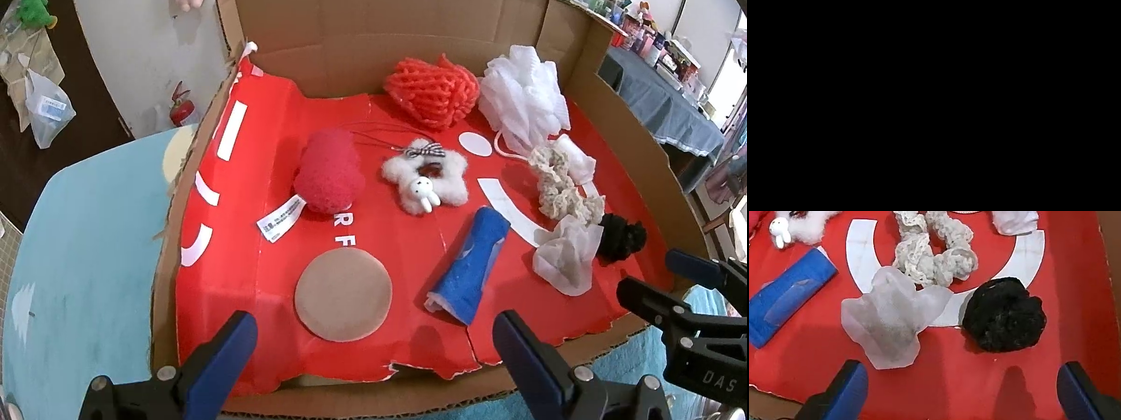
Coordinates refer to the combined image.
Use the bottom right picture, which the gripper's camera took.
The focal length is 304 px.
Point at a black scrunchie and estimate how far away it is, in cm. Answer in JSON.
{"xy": [1005, 316], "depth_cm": 14.0}
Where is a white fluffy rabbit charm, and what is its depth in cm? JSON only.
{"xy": [806, 216], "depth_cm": 19.9}
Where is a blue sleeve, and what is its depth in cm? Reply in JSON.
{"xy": [786, 302], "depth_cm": 16.6}
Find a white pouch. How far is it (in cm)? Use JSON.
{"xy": [892, 316], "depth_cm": 15.5}
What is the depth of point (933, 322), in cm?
17.3
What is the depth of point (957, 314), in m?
0.176
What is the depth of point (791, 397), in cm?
14.9
